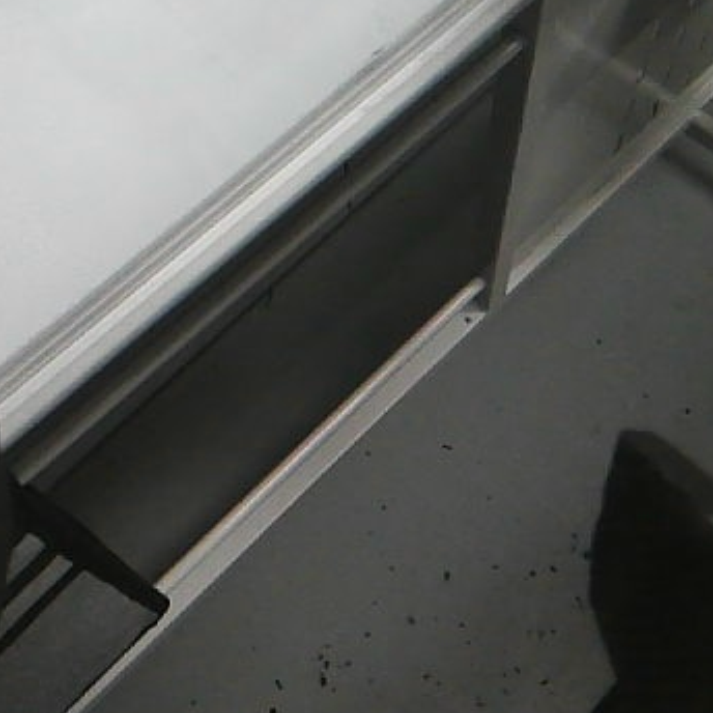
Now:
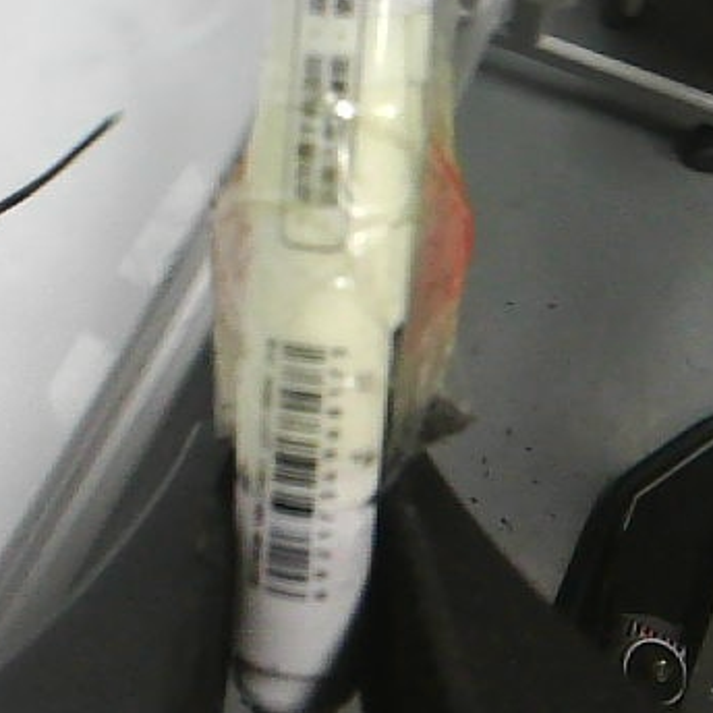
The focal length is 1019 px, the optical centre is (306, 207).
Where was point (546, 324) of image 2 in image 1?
[675, 426]
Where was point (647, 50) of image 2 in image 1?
out of view
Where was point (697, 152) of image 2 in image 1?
out of view
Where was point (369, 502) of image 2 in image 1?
moved
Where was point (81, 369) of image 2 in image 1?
[288, 113]
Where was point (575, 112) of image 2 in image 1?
out of view
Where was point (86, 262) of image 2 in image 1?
[319, 28]
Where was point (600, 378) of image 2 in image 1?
out of view
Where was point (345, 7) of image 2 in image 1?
out of view
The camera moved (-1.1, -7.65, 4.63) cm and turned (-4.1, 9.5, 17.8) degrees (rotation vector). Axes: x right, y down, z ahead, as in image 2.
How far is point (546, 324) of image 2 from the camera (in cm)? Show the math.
In image 1: (675, 426)
Lens distortion: small
Corrected for the turn = (675, 426) rotated by (4.1, -9.5, -17.8) degrees = (528, 253)
Disparity in y = 253 - 324 = -71 px
Pixels from centre = 253 - 207 = 46 px
Depth = (focal length × move down - pixels from centre × move ahead) / disparity = (1019 × (-7.65) - 46 × 4.63) / (-71) = (-7795.35 - 212.98) / (-71) = -8008.33 / (-71) = 112.8 cm
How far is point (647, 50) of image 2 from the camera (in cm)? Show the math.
In image 1: out of view, so can't triangulate
Depth ≈ 123.8 cm
